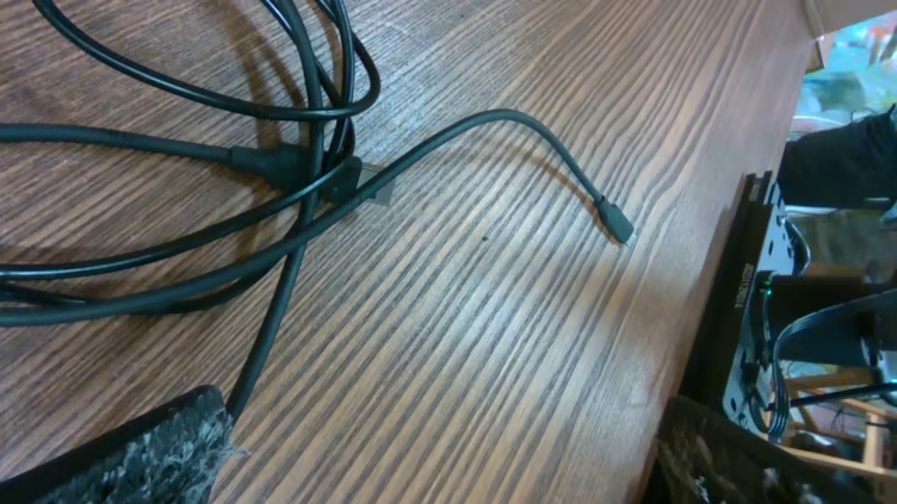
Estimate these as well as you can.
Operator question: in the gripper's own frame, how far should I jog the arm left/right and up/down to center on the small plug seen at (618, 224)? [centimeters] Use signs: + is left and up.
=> -9.7, -2.8
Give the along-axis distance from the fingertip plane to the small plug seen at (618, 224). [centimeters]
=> 17.0
